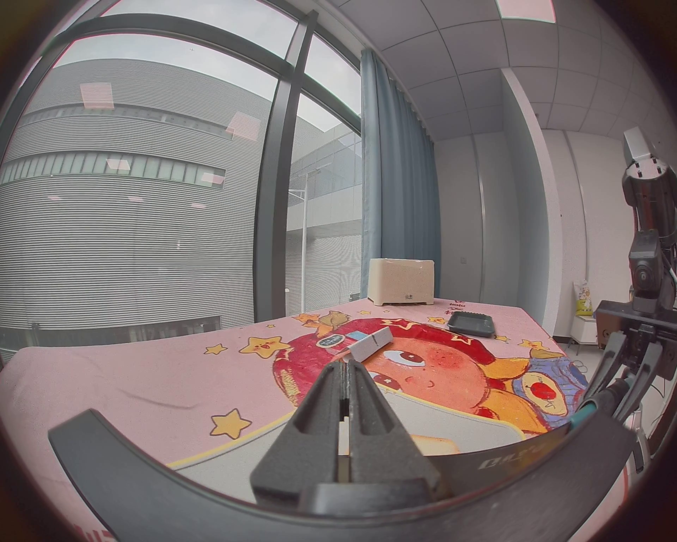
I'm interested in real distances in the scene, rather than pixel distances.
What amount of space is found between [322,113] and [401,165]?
2.083 feet

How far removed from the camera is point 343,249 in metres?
1.207

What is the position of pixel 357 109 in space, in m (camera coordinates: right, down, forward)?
(0.154, -1.257, 1.153)

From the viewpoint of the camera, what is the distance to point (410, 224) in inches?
60.49

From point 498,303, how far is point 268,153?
2809 mm

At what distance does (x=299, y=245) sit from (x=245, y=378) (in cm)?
80.9

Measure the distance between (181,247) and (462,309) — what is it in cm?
103.1

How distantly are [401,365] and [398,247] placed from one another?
951 millimetres

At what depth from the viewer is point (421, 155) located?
6.012 ft

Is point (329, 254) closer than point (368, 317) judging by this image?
No

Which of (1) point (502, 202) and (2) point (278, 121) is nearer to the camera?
(2) point (278, 121)

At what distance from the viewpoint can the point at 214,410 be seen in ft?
0.418

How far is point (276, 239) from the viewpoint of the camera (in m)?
0.700

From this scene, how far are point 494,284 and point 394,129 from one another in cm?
216.4

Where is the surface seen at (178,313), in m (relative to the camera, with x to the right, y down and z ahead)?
(-0.610, 0.167, 0.560)

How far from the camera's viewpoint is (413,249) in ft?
5.303

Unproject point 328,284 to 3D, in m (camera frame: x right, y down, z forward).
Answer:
(-0.057, 0.089, 1.133)

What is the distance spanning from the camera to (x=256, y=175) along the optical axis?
76.4 cm

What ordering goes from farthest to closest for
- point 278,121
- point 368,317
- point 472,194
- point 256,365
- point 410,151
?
point 472,194 > point 410,151 > point 278,121 > point 368,317 > point 256,365

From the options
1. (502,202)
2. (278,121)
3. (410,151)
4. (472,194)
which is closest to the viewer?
(278,121)

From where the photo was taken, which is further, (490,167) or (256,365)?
(490,167)

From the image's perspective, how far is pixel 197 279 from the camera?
61.8 cm

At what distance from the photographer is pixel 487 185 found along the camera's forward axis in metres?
1.908
